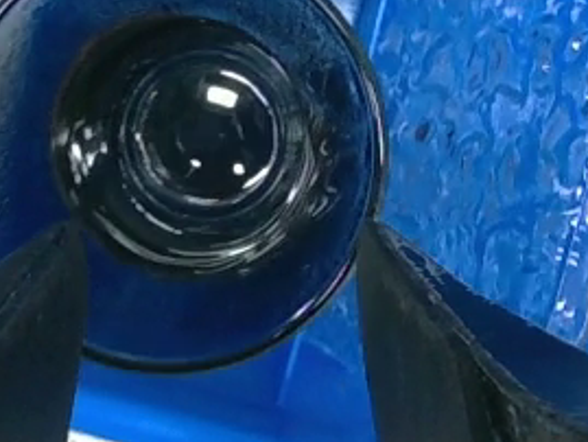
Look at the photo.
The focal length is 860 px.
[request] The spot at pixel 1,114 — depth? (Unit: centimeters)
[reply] Looks like 16.4 cm.
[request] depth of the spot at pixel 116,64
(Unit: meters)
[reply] 0.185 m or so.
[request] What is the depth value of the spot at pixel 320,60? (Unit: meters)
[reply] About 0.165 m from the camera.
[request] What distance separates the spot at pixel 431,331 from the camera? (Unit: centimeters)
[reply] Depth: 9.8 cm.
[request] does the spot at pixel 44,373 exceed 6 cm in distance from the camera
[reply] Yes
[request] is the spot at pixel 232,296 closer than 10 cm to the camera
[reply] No
